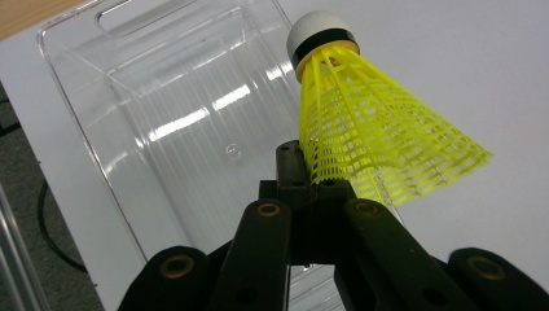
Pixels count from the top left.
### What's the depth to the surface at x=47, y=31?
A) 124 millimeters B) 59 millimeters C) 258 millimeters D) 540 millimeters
C

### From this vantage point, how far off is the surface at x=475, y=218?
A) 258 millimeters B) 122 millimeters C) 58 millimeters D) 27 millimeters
A

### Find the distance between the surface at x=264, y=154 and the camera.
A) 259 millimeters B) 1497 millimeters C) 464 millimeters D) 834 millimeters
A

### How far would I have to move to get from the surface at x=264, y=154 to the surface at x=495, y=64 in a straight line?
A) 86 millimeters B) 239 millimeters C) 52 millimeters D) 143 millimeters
B

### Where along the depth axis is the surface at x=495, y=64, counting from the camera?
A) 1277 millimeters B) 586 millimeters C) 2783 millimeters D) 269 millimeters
D

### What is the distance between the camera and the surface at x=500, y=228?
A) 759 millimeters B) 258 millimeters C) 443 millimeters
B

